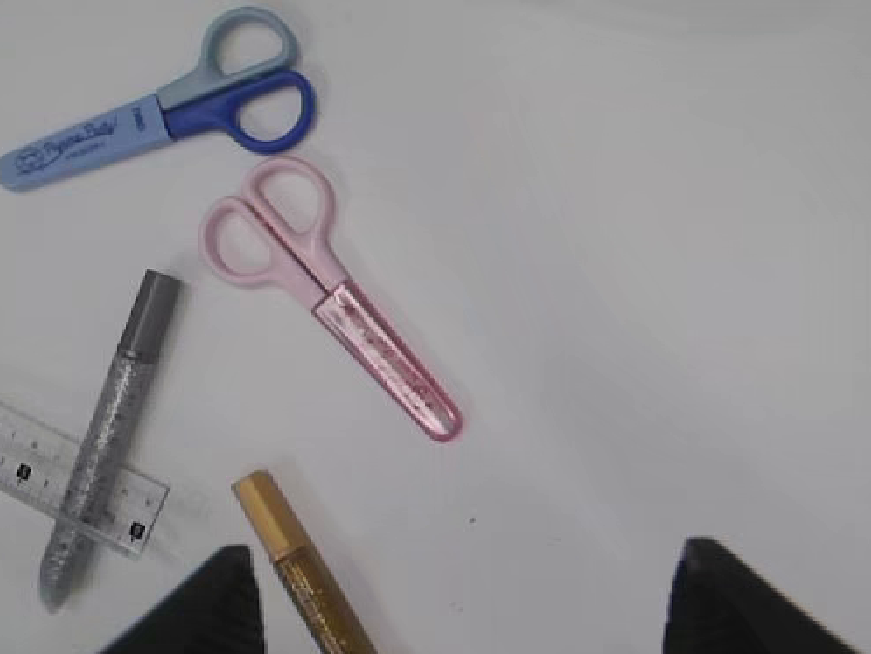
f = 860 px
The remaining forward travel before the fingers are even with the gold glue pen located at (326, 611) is 14.6 centimetres.
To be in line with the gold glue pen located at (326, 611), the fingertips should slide 4.5 centimetres to the left.
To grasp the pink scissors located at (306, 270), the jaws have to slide left.
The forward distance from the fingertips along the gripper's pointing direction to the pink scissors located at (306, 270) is 20.7 centimetres.
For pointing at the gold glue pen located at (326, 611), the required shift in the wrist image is down.
